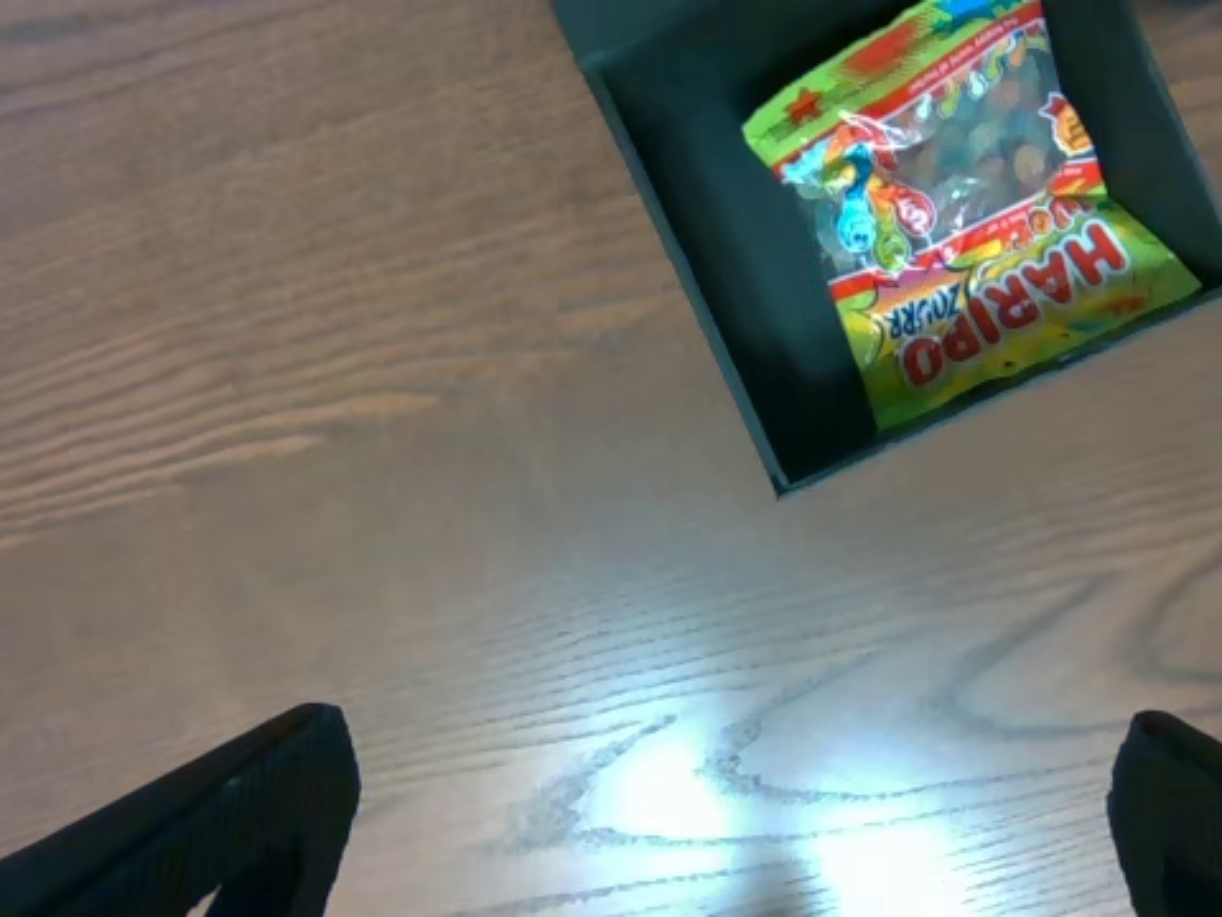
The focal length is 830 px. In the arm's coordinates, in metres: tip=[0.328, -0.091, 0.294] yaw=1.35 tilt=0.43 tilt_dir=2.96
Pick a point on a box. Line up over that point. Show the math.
Box: at (688, 62)
Going straight down, the gripper lands at: (734, 512)
Gap right in the image ~ -0.020 m
Gap up in the image ~ 0.187 m
Image right, in the arm's axes = (cos(yaw), sin(yaw)) = (cos(1.35), sin(1.35)) = (0.219, 0.976)
Image up, in the arm's axes = (-sin(yaw), cos(yaw)) = (-0.976, 0.219)
Move = gap right * image right + gap up * image up = -0.020 * (0.219, 0.976) + 0.187 * (-0.976, 0.219) = (-0.187, 0.021) m
Goal = tip + move = (0.328, -0.091) + (-0.187, 0.021) = (0.141, -0.070) m
Length of the move = sqrt((-0.187)**2 + 0.021**2) = 0.188 m
Already lined up (within 0.02 m)? 0.188 >= 0.02, so no
